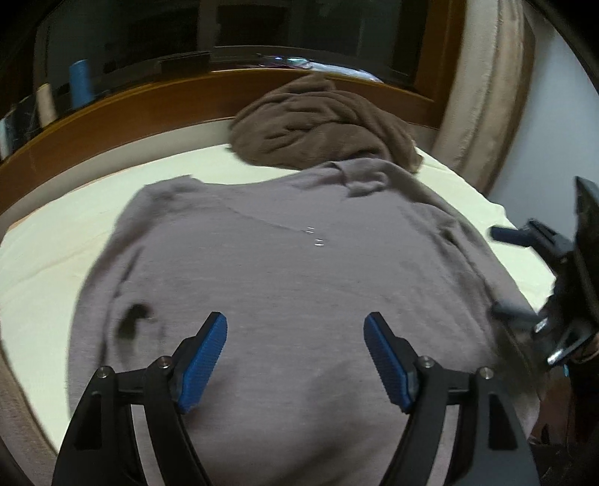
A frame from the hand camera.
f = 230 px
Would the spot at (359, 359) be more than 100 mm from the camera in this shot?
1. Yes
2. No
1. Yes
Would the spot at (464, 213) be more than 800 mm from the camera in this shot?
1. No
2. Yes
1. No
Would the spot at (427, 274) be more than 300 mm from the camera in this shot?
1. Yes
2. No
2. No
Would the spot at (154, 350) be more than 66 mm from the camera in this shot?
1. Yes
2. No
1. Yes
